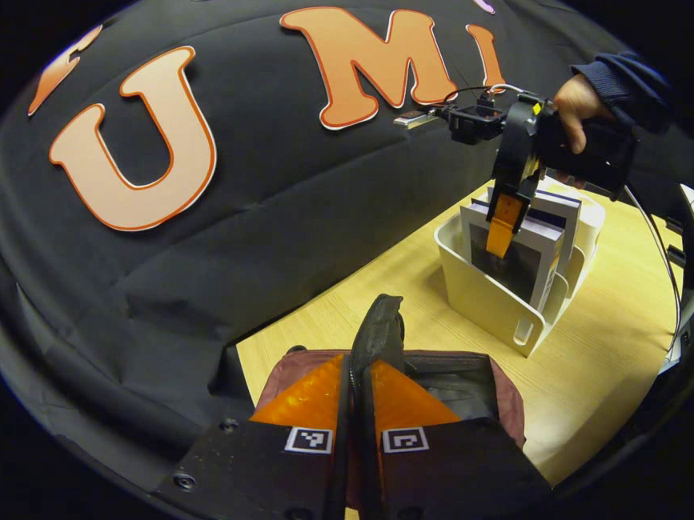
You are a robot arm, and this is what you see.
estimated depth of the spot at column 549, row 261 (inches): 9.8
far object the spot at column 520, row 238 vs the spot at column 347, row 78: spot at column 347, row 78
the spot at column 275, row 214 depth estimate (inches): 17.1
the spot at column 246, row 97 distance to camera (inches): 10.9
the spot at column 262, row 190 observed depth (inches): 15.4
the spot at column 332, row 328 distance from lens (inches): 22.3
